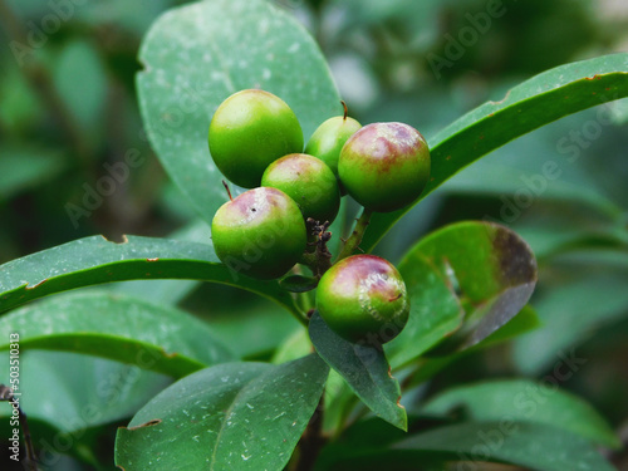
Given 320 mm, is the cluster of berries nearer the camera than that? True or false? True
What is the distance between the camera and the green leaf at pixel x=526, y=407? In mm, please. A rough figure will do. 199 mm
How far apart, point to point, are the leaf with brown spot at pixel x=477, y=275 and the bay laurel tree fruit at pixel x=253, y=135? In mm, please. A rough figure will do. 48 mm
Please estimate how far the cluster of berries at pixel x=314, y=202 lies from the green leaf at pixel x=526, y=407. In mm, please. A rough figure will do. 86 mm
